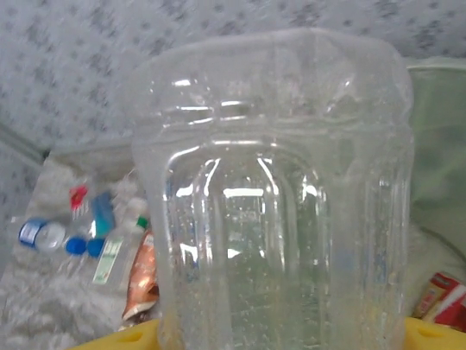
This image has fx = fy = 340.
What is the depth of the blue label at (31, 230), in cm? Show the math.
Real size ~ 5.0 cm
Endpoints: (25, 244), (38, 218)
Size in pixels = sqrt((38 - 25)**2 + (244 - 218)**2) = 29 px
Depth = focal length * real size / size in pixels = 340 * 5.0 / 29 = 58.6 cm
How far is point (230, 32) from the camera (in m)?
0.50
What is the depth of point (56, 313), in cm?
57.3
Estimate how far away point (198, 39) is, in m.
0.51
